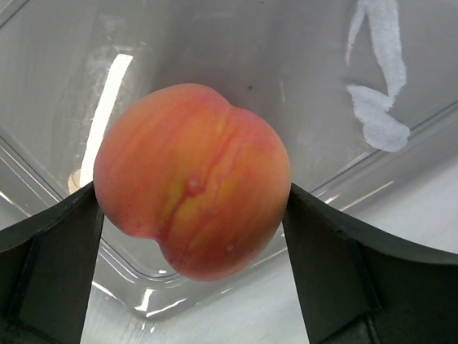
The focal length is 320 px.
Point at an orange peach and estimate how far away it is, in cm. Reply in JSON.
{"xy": [192, 174], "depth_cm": 10.7}
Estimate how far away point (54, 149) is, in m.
0.182
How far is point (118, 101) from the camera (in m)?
0.172
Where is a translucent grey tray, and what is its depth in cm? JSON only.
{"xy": [37, 26], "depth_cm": 15.9}
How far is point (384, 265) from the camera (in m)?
0.068
